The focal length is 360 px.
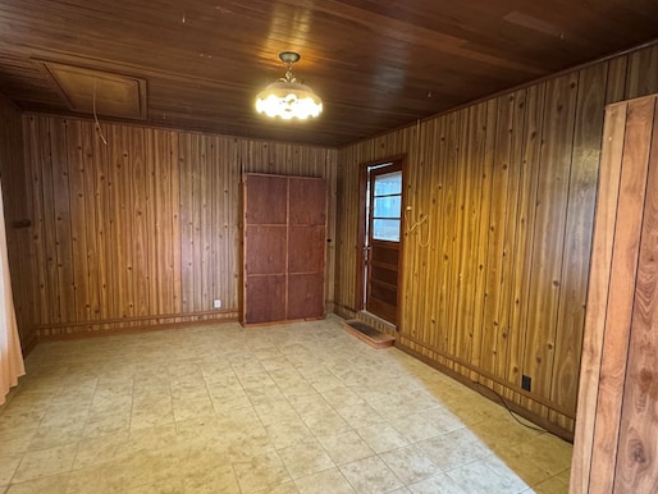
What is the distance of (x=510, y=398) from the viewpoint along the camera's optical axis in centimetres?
298

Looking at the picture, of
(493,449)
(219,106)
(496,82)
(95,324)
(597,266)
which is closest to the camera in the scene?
(597,266)

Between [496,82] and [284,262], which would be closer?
[496,82]

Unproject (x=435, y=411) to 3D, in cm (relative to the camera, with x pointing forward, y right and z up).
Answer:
(286, 85, -131)

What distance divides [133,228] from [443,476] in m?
4.18

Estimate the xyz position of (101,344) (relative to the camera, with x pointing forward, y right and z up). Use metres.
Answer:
(4.00, -2.62, -1.13)

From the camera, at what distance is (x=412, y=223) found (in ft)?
13.4

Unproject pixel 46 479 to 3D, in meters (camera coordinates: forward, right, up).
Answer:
(1.93, -1.59, -1.31)

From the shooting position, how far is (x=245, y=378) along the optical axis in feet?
10.8

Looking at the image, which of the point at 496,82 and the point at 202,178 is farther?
the point at 202,178

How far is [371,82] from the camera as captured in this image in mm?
2912

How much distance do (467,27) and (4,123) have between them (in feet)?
13.5

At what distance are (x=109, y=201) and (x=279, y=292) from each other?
7.98 feet

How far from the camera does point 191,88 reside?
3.07 metres

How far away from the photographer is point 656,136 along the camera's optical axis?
1541 millimetres

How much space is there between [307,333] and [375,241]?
1518 mm

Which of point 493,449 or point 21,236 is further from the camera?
point 21,236

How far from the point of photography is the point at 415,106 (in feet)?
11.6

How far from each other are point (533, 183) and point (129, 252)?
4.40m

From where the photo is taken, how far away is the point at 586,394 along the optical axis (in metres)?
1.77

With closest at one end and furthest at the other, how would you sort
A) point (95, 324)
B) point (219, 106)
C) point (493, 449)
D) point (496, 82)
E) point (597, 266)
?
point (597, 266) < point (493, 449) < point (496, 82) < point (219, 106) < point (95, 324)

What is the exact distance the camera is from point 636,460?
1585 millimetres

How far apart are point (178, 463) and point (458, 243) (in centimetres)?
289
